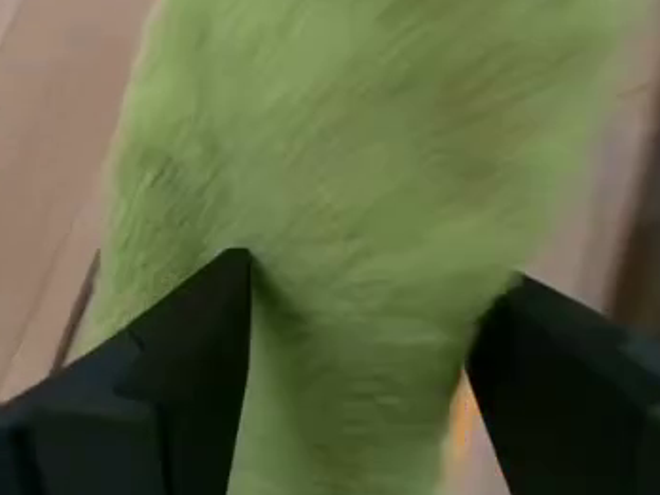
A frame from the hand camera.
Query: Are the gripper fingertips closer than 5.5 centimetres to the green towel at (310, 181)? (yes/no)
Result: Yes
